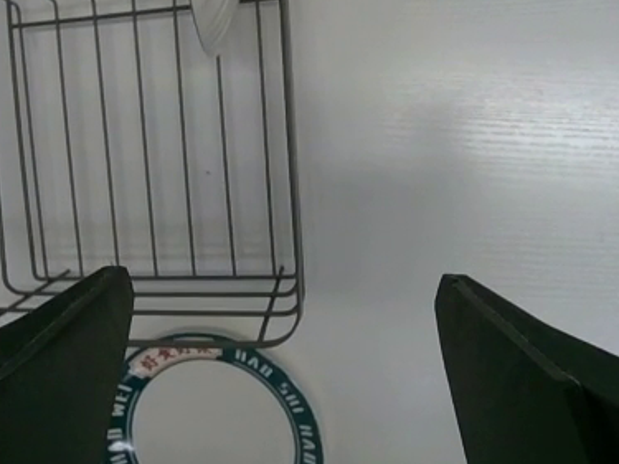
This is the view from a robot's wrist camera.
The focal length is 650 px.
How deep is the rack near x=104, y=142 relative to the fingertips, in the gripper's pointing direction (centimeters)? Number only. 27.3
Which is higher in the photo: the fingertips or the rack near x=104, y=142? the rack near x=104, y=142
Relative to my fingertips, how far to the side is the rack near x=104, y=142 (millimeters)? 136 to the left
